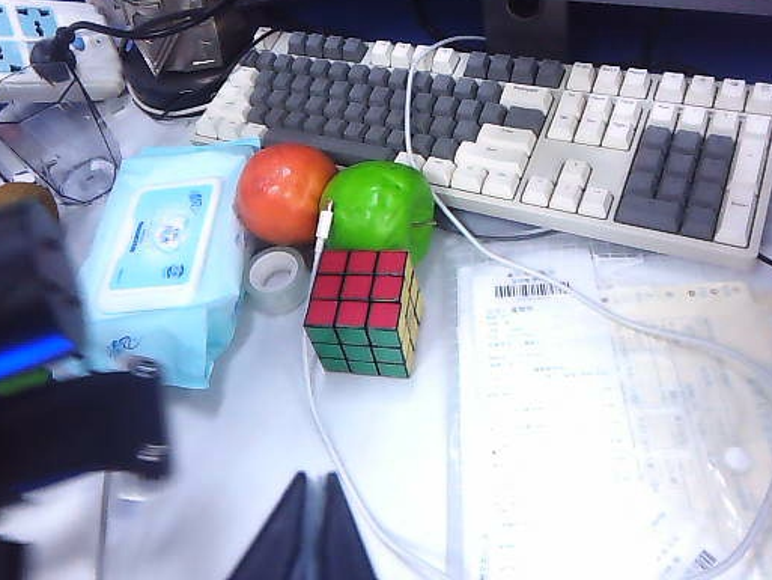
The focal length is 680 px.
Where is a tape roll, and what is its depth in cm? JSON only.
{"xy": [277, 271], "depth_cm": 49.9}
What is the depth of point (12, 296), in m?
0.23
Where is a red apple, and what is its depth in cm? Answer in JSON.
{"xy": [288, 193], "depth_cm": 47.5}
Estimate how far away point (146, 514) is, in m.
0.41
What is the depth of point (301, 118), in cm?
56.3
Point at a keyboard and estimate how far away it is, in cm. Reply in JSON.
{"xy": [521, 134], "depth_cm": 49.7}
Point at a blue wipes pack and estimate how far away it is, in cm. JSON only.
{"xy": [167, 255], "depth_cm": 48.6}
